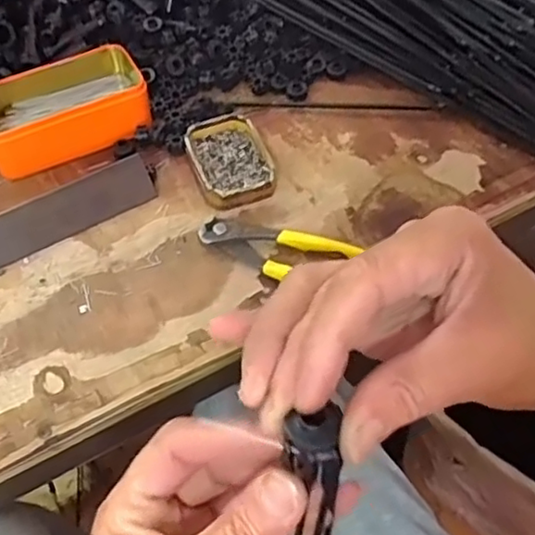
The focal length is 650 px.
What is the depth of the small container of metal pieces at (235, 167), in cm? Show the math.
Opposite edges: (217, 116), (245, 204)
Real size ≈ 7.7 cm
Apparent size = √((245 − 217)² + (204 − 116)²) = 92 px
Depth = focal length × real size / apparent size = 650 × 7.7 / 92 = 54.4 cm
